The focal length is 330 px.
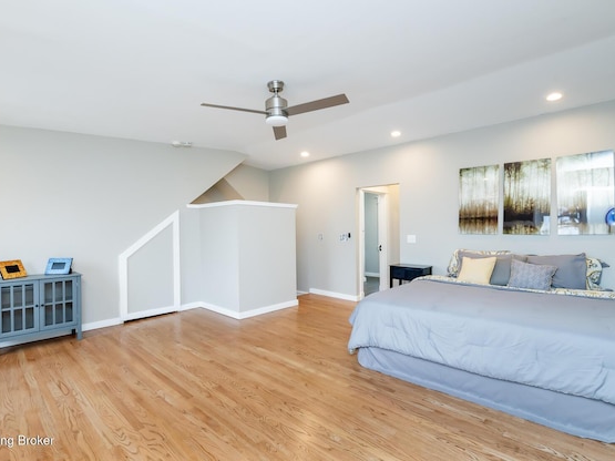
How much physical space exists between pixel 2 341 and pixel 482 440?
195 inches

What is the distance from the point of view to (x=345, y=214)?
20.6 ft

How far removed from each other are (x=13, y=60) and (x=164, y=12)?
1.48 meters

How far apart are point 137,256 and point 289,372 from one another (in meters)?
3.13

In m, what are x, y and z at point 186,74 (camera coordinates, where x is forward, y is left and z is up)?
(2.95, 1.10, 1.41)

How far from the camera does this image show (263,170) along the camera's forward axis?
24.4 feet

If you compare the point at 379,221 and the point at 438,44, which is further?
the point at 379,221

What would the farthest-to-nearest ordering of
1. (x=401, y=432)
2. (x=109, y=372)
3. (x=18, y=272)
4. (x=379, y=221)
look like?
(x=379, y=221) > (x=18, y=272) > (x=109, y=372) > (x=401, y=432)

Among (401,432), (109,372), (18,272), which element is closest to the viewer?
(401,432)

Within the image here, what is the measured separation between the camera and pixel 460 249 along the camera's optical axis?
15.7ft

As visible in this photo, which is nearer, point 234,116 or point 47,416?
point 47,416

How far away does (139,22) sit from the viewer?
2.16 metres

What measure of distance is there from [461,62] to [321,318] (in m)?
3.60

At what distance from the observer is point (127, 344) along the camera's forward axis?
3.92 metres

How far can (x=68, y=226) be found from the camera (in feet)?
14.1

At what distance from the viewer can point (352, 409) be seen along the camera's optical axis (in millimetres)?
2563

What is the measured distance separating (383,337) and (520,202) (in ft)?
9.00

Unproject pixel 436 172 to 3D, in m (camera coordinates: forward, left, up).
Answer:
(5.15, -1.93, 0.88)

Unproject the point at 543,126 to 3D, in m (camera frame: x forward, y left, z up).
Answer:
(4.27, -2.89, 1.28)

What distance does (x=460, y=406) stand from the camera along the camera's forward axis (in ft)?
8.71

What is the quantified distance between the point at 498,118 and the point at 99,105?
4.74 m

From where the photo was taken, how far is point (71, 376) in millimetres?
3056

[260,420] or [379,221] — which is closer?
[260,420]
